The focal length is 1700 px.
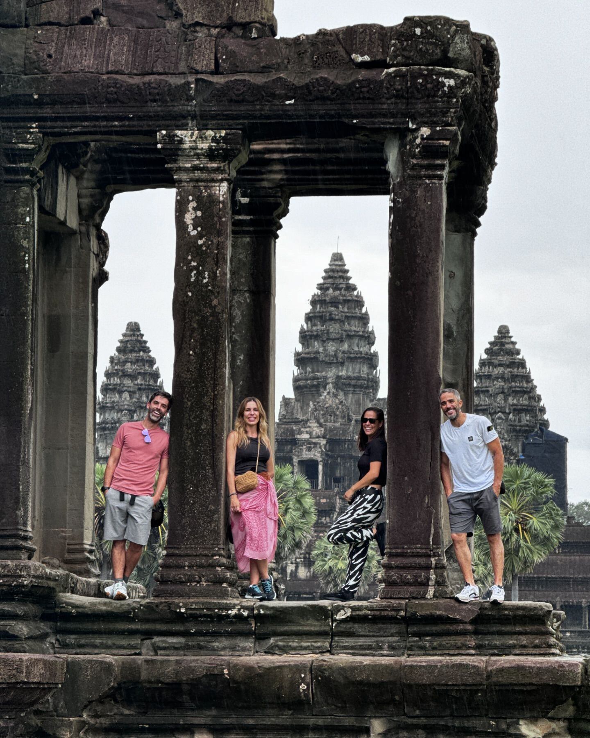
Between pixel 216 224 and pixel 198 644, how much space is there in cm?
349

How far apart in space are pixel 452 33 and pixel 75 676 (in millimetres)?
6110

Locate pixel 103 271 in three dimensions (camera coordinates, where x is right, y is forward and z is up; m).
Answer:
(-1.96, 17.42, 0.99)

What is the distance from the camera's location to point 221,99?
1439 centimetres

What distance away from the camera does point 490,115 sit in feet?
51.3

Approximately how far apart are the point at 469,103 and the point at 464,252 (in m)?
2.21

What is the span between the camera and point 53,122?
48.1 feet

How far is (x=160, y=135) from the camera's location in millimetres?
14492

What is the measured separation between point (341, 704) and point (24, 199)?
16.7ft

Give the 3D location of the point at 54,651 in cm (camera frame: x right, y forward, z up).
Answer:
(-197, 1395, -231)

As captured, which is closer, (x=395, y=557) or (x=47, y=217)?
(x=395, y=557)

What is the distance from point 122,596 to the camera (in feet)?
46.5

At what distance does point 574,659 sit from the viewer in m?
13.1

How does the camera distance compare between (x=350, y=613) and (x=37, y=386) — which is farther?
(x=37, y=386)

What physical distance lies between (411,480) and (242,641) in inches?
74.3

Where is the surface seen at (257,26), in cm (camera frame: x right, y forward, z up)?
(-32, 1460, 293)

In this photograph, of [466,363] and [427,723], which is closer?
[427,723]

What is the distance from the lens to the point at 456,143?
14.4m

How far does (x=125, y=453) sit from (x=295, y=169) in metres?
3.62

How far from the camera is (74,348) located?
16703 millimetres

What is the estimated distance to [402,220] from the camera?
14.2 m
